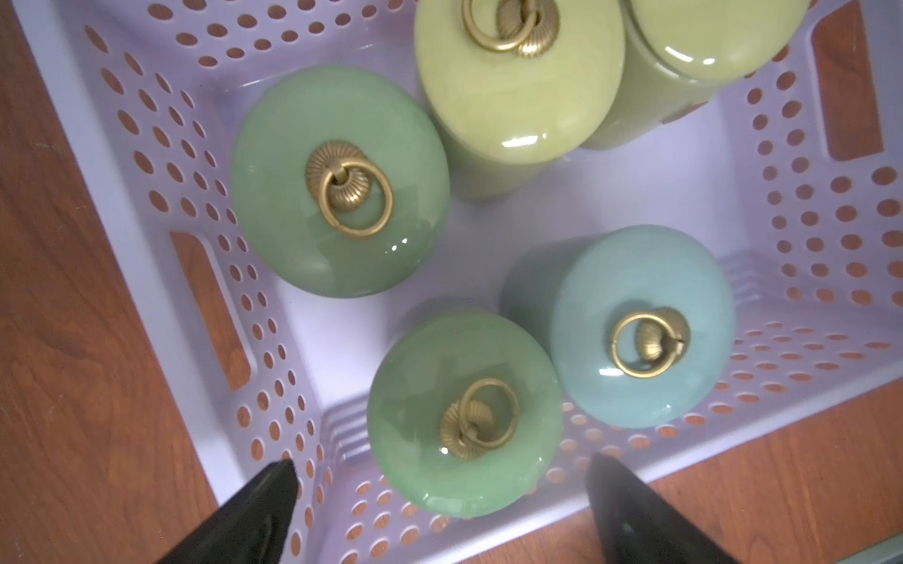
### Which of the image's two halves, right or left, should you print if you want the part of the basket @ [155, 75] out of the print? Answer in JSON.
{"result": "right"}

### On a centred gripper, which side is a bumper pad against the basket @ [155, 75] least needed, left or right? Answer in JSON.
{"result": "right"}

